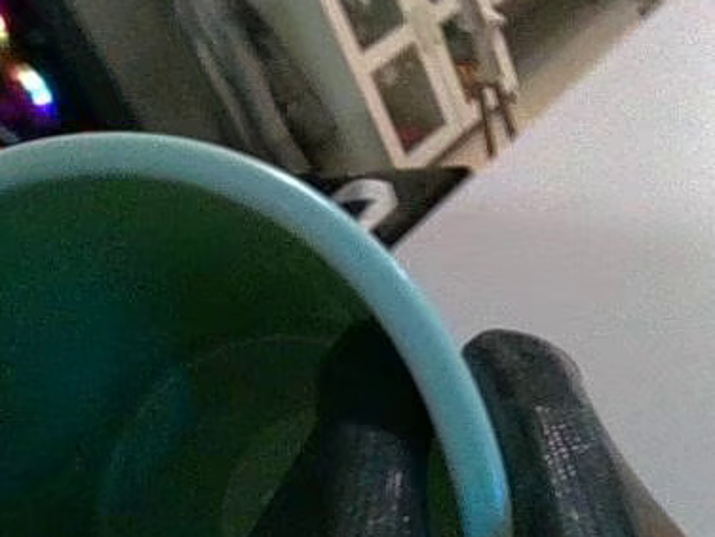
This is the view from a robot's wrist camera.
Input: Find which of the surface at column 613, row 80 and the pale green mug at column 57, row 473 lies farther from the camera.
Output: surface at column 613, row 80
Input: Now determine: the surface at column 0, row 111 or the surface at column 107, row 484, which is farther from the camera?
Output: surface at column 0, row 111
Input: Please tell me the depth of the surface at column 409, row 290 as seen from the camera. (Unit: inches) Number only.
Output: 2.8
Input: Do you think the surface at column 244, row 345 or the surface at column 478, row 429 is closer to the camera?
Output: surface at column 478, row 429
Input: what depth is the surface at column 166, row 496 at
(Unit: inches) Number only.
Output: 5.3
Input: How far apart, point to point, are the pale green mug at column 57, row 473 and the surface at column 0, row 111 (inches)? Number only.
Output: 38.0
